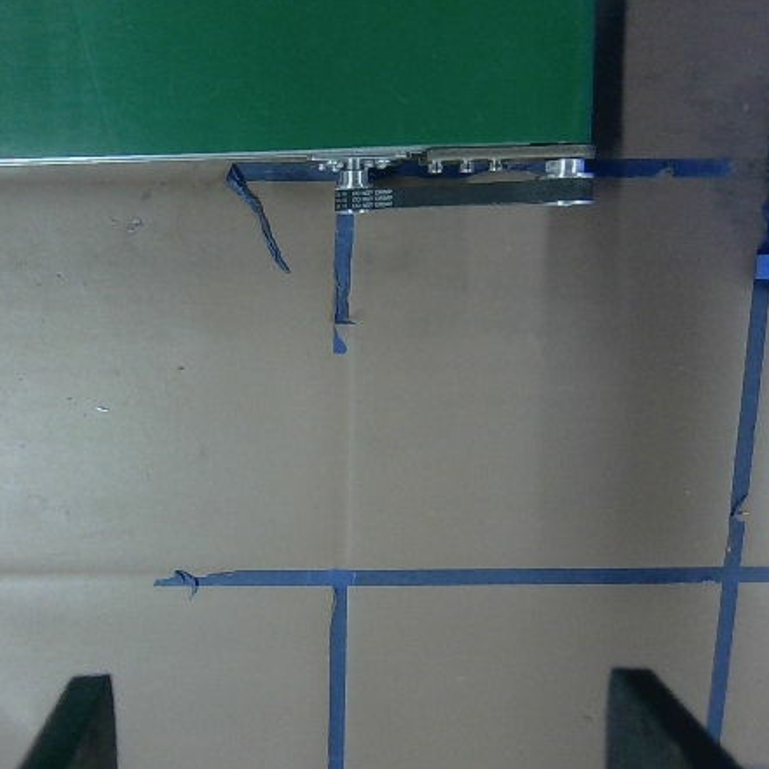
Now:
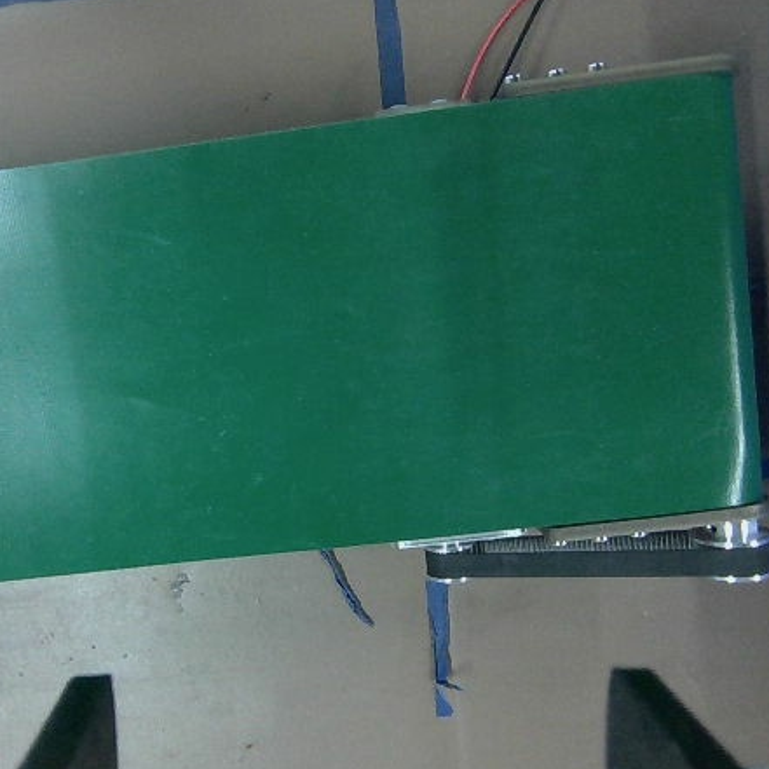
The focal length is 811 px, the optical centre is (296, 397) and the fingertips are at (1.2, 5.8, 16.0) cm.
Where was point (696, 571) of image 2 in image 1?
[537, 194]
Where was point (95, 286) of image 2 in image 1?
out of view
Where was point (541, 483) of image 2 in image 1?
[426, 97]
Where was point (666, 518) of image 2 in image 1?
[518, 147]
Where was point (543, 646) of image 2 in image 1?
[423, 298]
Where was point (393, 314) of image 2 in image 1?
out of view
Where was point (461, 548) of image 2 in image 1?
[362, 173]
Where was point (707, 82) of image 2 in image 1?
out of view
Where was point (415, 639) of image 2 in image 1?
[322, 287]
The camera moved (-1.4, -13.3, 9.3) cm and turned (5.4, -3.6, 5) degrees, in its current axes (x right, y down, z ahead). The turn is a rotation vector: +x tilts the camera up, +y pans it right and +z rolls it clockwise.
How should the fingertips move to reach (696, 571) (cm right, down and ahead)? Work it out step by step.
Same point in image 1: (537, 194)
Lens distortion: small
Without the rotation = (537, 194) rotated by (-5.4, 3.6, -5) degrees = (573, 248)
Parallax in y = 248 − 571 = -323 px
Pixels from centre = 248 − 397 = -149 px
Depth = (focal length × move down − pixels from centre × move ahead) / parallax = (811 × (-13.3) − (-149) × 9.3) / (-323) = (-10786.3 − (-1385.7)) / (-323) = -9400.6 / (-323) = 29.1 cm
Right of the camera = (x − centre x) × depth / focal length = (696 − 296) × 29.1 / 811 = 14.4 cm
Down from the camera = (y − centre y) × depth / focal length = (571 − 397) × 29.1 / 811 = 6.2 cm
From the fingertips = (right, down, depth) − fingertips = (14.4, 6.2, 29.1) − (1.2, 5.8, 16.0) = (13.2, 0.4, 13.1) cm
Between the fingers? no
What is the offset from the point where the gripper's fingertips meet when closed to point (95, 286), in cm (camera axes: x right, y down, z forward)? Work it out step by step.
Same point in image 1: out of view, so can't triangulate
Depth ≈ 29.3 cm
Right of the camera = (x − centre x) × depth / focal length = (95 − 296) × 29.3 / 811 = -7.3 cm
Down from the camera = (y − centre y) × depth / focal length = (286 − 397) × 29.3 / 811 = -4.0 cm
From the fingertips = (right, down, depth) − fingertips = (-7.3, -4.0, 29.3) − (1.2, 5.8, 16.0) = (-8.5, -9.8, 13.3) cm
Between the fingers? no
